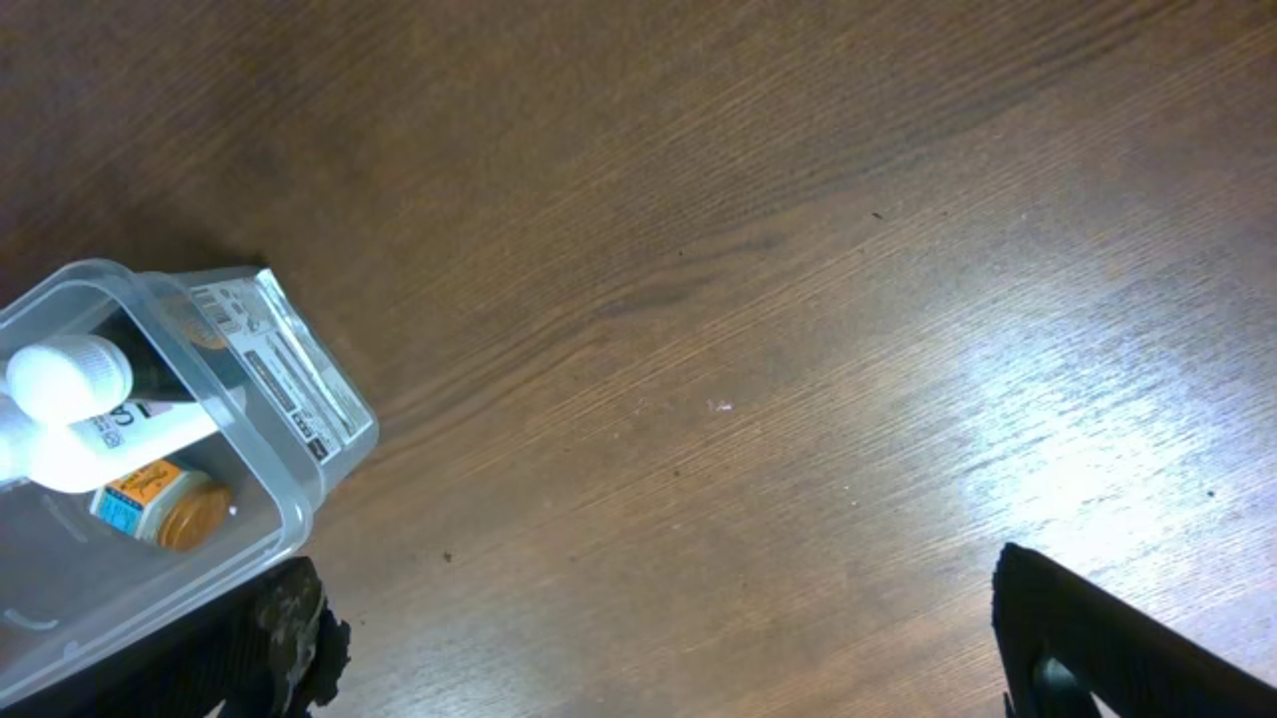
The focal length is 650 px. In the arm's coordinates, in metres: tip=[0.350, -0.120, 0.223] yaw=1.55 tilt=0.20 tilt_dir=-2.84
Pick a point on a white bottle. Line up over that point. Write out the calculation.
White bottle: at (72, 457)
Where the gripper would land: (665, 314)
Gap right in the image ≈ -0.227 m
Gap up in the image ≈ -0.042 m
Image right, in the arm's axes = (cos(yaw), sin(yaw)) = (cos(1.55), sin(1.55)) = (0.021, 1.000)
Image up, in the arm's axes = (-sin(yaw), cos(yaw)) = (-1.000, 0.021)
Move = gap right × image right + gap up × image up = -0.227 × (0.021, 1.000) + (-0.042) × (-1.000, 0.021) = (0.037, -0.228) m
Target = tip + move = (0.350, -0.120) + (0.037, -0.228) = (0.387, -0.348) m
Distance to move = √(0.037² + (-0.228)²) = 0.231 m
Lined up already (within 0.02 m)? 0.231 ≥ 0.02, so no
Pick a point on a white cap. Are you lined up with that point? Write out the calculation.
White cap: at (68, 371)
Where the gripper would land: (665, 314)
Gap right in the image ≈ -0.204 m
Gap up in the image ≈ -0.002 m
Image right, in the arm's axes = (cos(yaw), sin(yaw)) = (cos(1.55), sin(1.55)) = (0.021, 1.000)
Image up, in the arm's axes = (-sin(yaw), cos(yaw)) = (-1.000, 0.021)
Move = gap right × image right + gap up × image up = -0.204 × (0.021, 1.000) + (-0.002) × (-1.000, 0.021) = (-0.002, -0.204) m
Target = tip + move = (0.350, -0.120) + (-0.002, -0.204) = (0.348, -0.324) m
Distance to move = √((-0.002)² + (-0.204)²) = 0.204 m
Lined up (within 0.02 m)? 0.204 ≥ 0.02, so no
